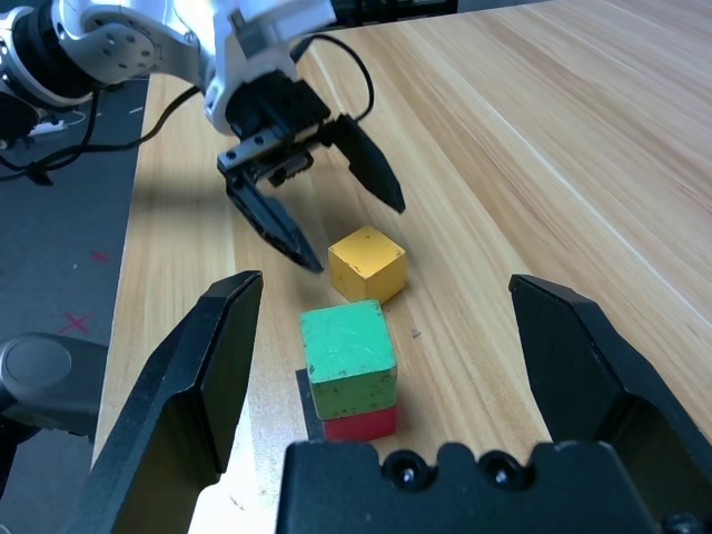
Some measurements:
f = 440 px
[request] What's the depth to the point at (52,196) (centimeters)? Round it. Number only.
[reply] 174
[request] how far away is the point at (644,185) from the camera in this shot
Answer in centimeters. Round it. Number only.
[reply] 38
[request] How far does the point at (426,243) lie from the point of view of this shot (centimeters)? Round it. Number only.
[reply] 35
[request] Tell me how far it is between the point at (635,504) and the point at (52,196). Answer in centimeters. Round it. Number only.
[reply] 211
